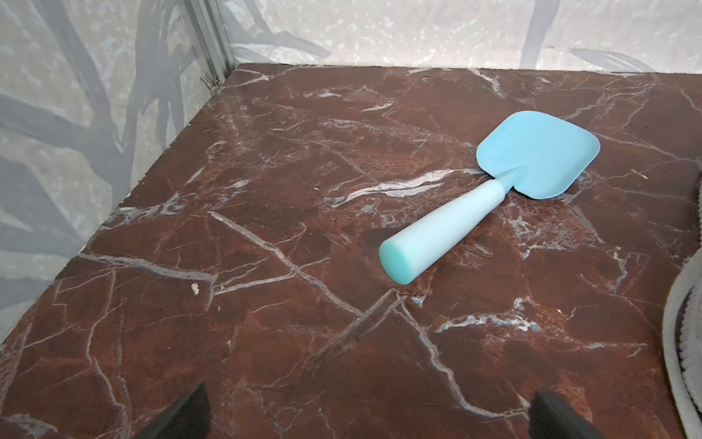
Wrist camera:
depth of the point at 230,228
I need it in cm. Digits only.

24.4

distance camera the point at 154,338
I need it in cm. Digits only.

19.5

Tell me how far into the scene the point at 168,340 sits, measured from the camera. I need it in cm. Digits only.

19.3

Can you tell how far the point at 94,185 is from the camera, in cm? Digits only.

31.8

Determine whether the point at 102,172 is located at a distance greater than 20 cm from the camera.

Yes.

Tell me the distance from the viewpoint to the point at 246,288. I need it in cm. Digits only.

21.1

